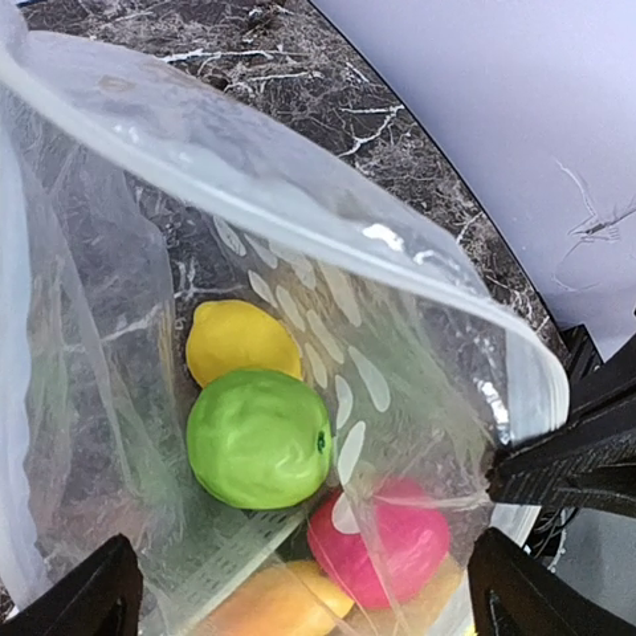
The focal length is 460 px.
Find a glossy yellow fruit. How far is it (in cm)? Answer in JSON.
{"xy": [235, 334], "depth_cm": 28.1}
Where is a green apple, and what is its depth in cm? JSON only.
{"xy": [259, 429], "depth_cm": 21.5}
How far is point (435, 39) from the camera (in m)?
0.52
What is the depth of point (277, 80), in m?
0.46
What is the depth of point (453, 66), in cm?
52.9
